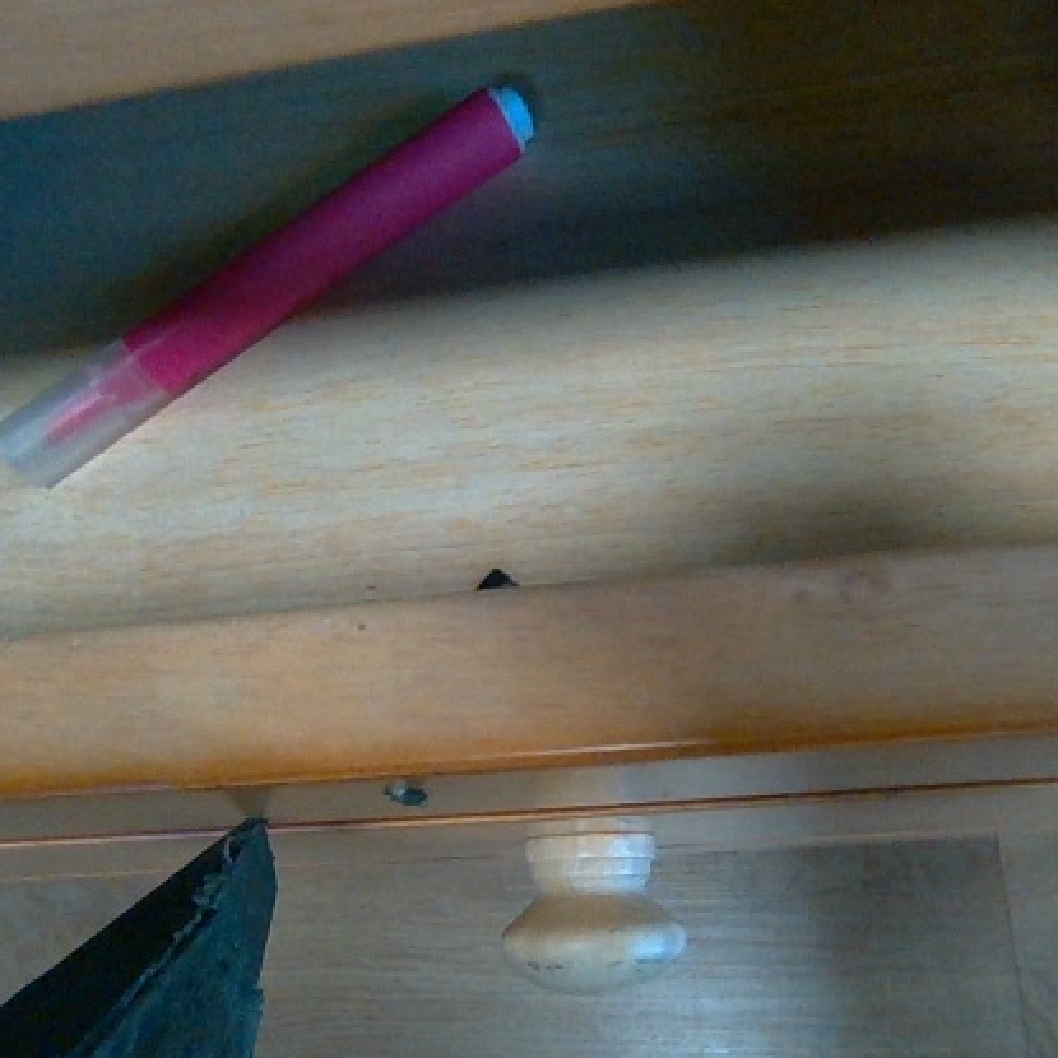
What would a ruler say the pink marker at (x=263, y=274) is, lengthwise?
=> About 13.4 cm.
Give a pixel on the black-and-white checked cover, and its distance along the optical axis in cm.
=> No black-and-white checked cover visible.
